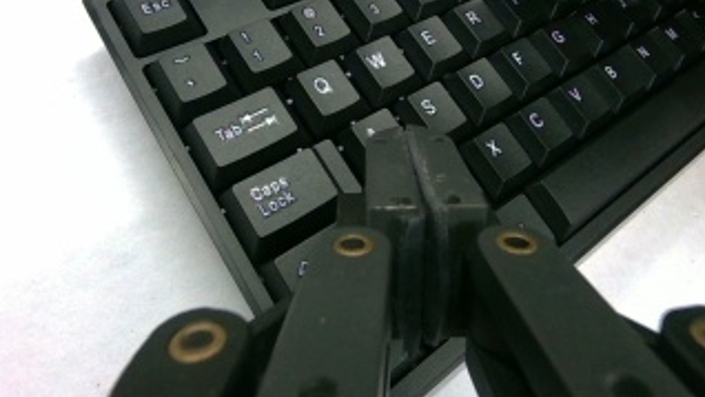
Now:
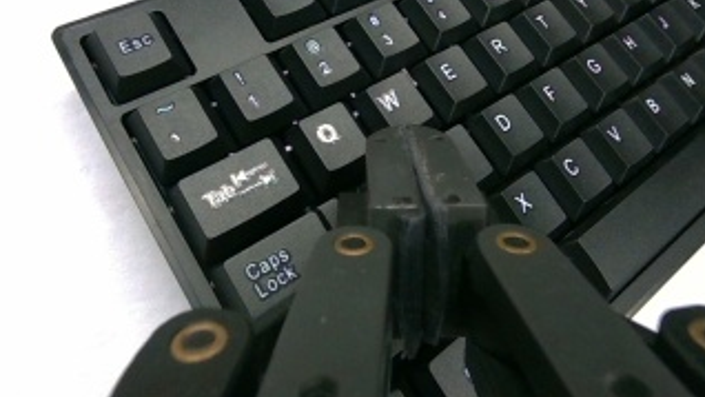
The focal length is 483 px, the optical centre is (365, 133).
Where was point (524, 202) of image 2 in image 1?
[494, 148]
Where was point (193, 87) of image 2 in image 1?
[206, 44]
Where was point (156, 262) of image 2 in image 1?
[170, 198]
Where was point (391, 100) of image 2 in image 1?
[378, 60]
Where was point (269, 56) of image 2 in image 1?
[271, 21]
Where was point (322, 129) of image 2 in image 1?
[317, 82]
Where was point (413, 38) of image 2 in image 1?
[397, 9]
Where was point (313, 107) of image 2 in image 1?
[309, 63]
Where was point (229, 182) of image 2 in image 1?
[236, 122]
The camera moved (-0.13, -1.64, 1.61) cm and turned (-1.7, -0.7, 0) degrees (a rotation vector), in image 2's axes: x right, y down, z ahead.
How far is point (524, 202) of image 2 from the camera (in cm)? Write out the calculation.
Match in image 1: (494, 148)
Lens distortion: small
Without the rotation = (494, 148) rotated by (1.7, 0.7, 0) degrees = (500, 134)
Shift in y = 134 - 202 = -68 px
Pixels from centre = 134 - 133 = 1 px
Depth = (focal length · move down - pixels from centre · move ahead) / shift = (483 · (-1.64) - 1 · 1.61) / (-68) = (-792.12 - 1.61) / (-68) = -793.73 / (-68) = 11.7 cm
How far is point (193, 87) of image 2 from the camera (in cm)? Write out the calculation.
Match in image 1: (206, 44)
Lens distortion: small
Without the rotation = (206, 44) rotated by (1.7, 0.7, 0) degrees = (212, 29)
Shift in y = 29 - 87 = -58 px
Pixels from centre = 29 - 133 = -104 px
Depth = (focal length · move down - pixels from centre · move ahead) / shift = (483 · (-1.64) - (-104) · 1.61) / (-58) = (-792.12 - (-167.44)) / (-58) = -624.68 / (-58) = 10.8 cm
